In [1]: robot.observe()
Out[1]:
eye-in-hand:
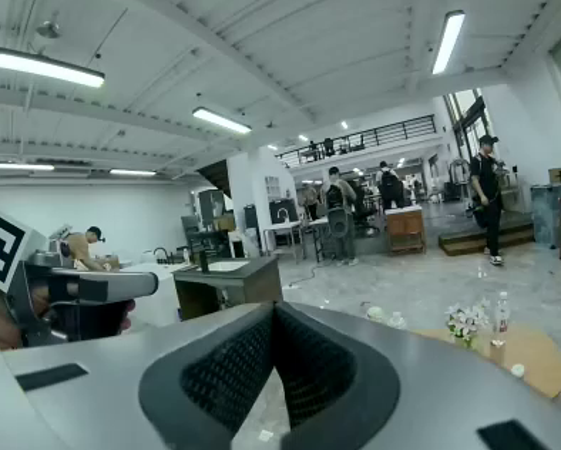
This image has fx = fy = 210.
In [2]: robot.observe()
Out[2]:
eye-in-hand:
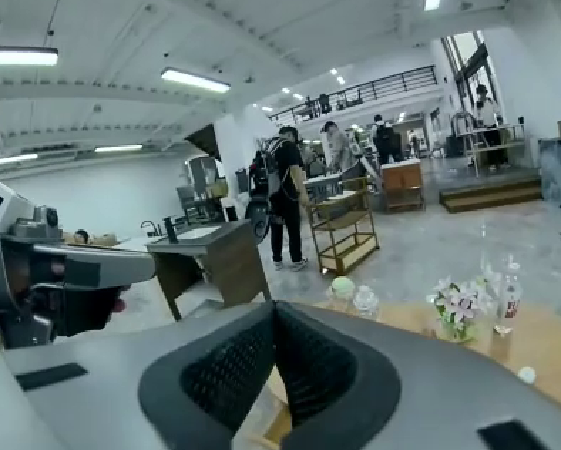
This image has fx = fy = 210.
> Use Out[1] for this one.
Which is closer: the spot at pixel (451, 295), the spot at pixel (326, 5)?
spot at pixel (326, 5)
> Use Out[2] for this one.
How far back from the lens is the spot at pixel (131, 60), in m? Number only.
1.89
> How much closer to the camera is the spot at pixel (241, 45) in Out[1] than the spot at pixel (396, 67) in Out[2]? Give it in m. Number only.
1.85
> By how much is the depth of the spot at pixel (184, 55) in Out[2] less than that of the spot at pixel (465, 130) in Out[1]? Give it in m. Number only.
1.60
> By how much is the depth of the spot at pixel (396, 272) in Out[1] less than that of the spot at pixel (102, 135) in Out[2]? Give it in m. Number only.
0.77
